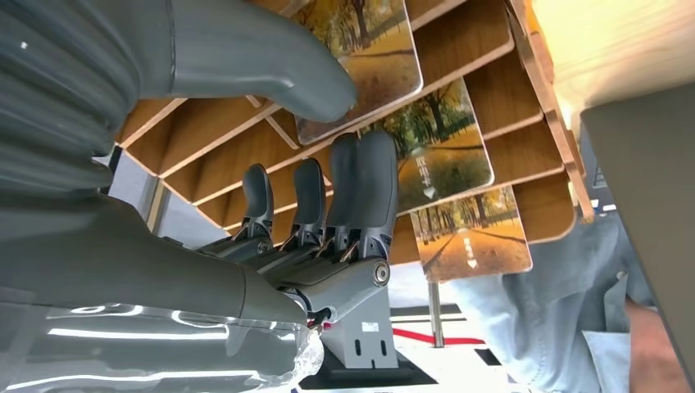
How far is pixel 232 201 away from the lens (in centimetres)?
20.5

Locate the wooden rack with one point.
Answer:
(518, 155)
